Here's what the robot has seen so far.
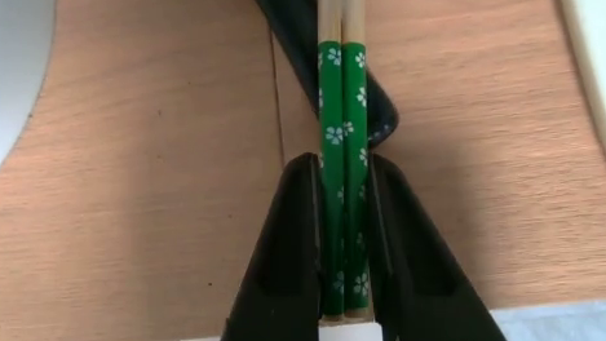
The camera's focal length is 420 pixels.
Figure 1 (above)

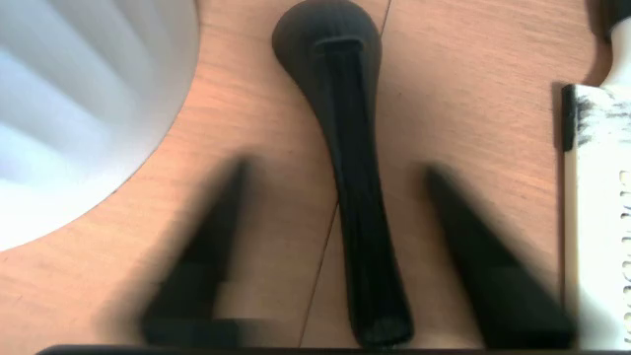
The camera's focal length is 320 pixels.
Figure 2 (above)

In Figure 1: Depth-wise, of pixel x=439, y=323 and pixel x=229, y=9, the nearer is pixel x=439, y=323.
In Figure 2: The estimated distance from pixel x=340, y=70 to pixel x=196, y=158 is 0.071 m.
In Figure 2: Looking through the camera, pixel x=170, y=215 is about 0.134 m away.
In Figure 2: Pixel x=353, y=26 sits 0.117 m from the camera.
